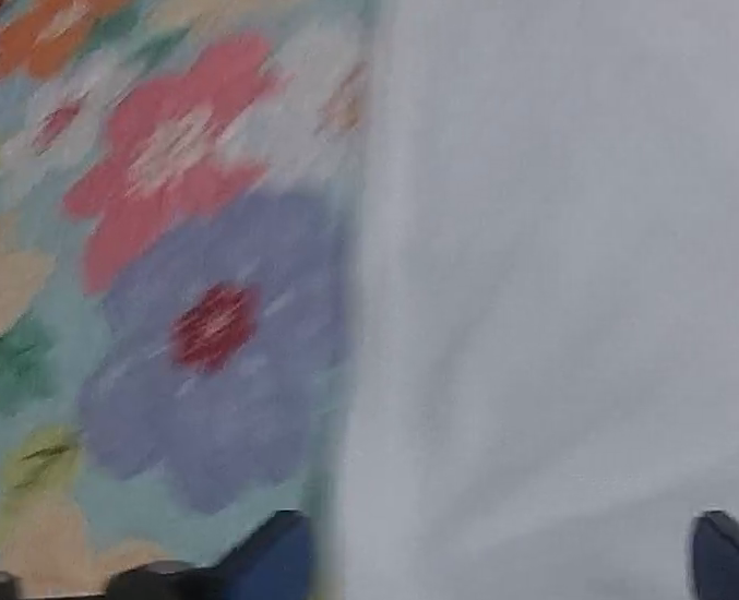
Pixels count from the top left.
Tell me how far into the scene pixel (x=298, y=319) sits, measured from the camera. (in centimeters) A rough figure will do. around 37 centimeters
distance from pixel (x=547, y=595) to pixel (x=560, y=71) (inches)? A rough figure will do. around 10 inches
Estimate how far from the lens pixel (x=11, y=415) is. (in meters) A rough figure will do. around 0.41 meters
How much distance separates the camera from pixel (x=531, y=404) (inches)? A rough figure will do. around 12 inches
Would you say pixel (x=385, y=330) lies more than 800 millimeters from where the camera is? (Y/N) N
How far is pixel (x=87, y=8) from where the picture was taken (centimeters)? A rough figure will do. around 67 centimeters
